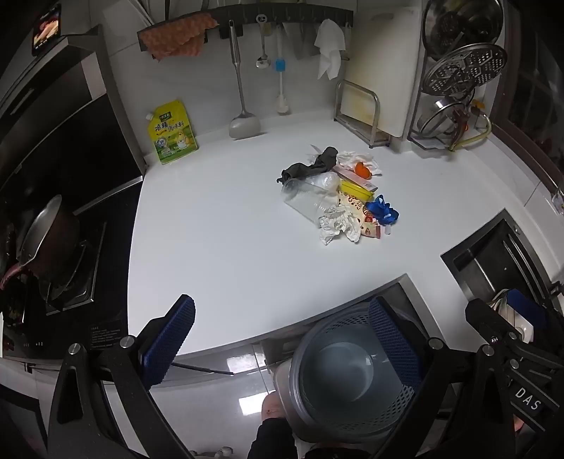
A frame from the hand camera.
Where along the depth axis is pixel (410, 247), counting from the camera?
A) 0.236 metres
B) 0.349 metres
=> B
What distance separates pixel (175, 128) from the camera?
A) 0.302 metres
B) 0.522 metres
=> B
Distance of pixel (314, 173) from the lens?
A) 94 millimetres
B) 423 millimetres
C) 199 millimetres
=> B
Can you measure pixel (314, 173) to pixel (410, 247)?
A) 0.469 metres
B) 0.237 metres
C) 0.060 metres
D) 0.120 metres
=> B
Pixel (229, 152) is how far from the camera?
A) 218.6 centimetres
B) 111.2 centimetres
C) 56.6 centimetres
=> C
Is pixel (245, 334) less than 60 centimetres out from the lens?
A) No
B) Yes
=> B
